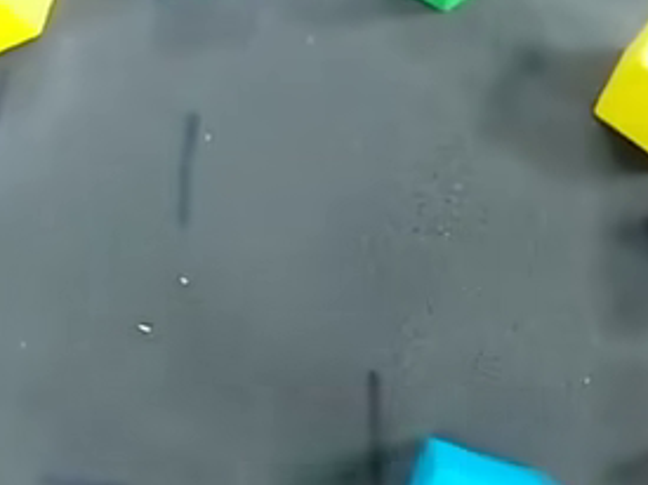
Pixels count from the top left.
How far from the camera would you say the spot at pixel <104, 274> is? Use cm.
It's roughly 13.0 cm from the lens.
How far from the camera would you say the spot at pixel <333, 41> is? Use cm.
It's roughly 13.5 cm from the lens.
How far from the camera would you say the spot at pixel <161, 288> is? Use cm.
It's roughly 12.7 cm from the lens.
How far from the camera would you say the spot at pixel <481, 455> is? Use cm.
It's roughly 10.7 cm from the lens.
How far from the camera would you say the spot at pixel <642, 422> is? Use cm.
It's roughly 10.3 cm from the lens.
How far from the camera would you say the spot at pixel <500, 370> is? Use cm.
It's roughly 11.1 cm from the lens.
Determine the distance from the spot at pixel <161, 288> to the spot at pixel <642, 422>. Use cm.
Looks like 13.2 cm.
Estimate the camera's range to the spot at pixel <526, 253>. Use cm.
Its depth is about 11.6 cm.
